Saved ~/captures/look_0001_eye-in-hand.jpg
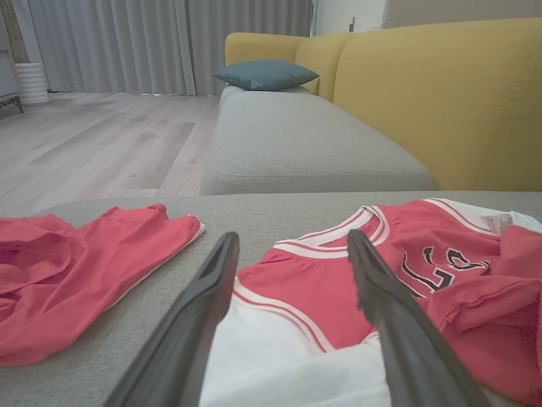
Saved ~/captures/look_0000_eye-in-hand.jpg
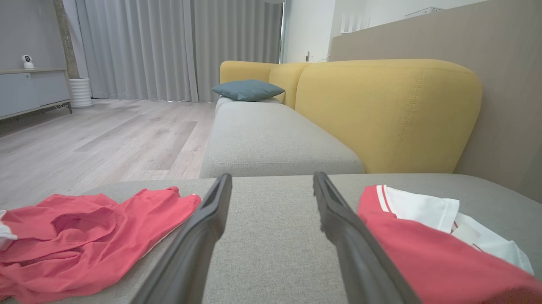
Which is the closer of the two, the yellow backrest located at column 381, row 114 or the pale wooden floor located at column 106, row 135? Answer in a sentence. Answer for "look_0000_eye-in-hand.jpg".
The nearer to the camera, of the yellow backrest located at column 381, row 114 and the pale wooden floor located at column 106, row 135, is the yellow backrest.

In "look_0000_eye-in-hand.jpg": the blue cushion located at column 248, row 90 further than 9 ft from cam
no

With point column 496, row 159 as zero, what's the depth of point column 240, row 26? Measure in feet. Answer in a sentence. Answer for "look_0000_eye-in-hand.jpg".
Along the optical axis, point column 240, row 26 lies beyond point column 496, row 159 by 8.5 ft.

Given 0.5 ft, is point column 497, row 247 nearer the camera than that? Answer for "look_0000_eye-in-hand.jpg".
no

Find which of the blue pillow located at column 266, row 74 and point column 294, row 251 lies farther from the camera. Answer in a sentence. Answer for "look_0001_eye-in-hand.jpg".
Between the blue pillow located at column 266, row 74 and point column 294, row 251, the one lying at greater depth is the blue pillow located at column 266, row 74.

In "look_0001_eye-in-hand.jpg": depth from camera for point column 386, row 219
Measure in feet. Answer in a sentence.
The distance between the lens and point column 386, row 219 is 1.1 ft.

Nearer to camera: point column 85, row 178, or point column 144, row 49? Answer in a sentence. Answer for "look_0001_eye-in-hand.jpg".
Comparing how far point column 85, row 178 and point column 144, row 49 are from the camera, the nearer is point column 85, row 178.

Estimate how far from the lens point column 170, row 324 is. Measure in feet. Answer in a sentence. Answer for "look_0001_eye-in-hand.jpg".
The distance from the camera to point column 170, row 324 is 0.2 ft.

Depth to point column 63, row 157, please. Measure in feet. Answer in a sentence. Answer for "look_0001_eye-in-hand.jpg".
The picture puts point column 63, row 157 at a depth of 5.1 ft.

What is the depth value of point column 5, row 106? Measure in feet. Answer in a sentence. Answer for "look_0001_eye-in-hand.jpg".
The camera sees point column 5, row 106 at a depth of 8.3 ft.

